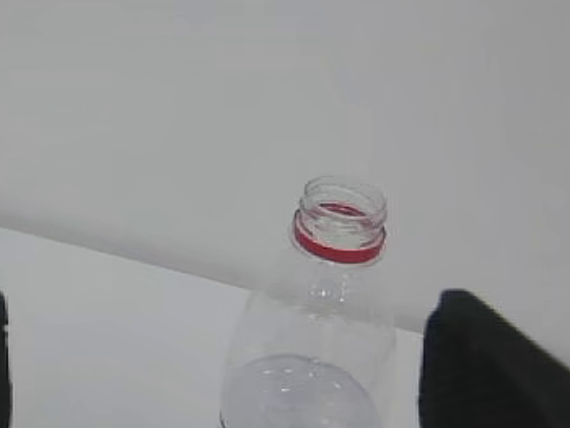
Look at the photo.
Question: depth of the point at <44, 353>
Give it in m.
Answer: Its depth is about 0.502 m.

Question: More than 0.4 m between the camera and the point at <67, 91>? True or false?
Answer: true

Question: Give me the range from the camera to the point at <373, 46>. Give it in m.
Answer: The depth is 0.501 m.

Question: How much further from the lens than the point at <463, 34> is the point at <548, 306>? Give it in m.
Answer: The gap is 0.084 m.

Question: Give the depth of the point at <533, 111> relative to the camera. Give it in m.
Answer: It's 0.504 m away.

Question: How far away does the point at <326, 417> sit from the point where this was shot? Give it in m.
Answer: 0.289 m, roughly.

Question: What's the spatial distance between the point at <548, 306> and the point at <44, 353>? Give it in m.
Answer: About 0.338 m.

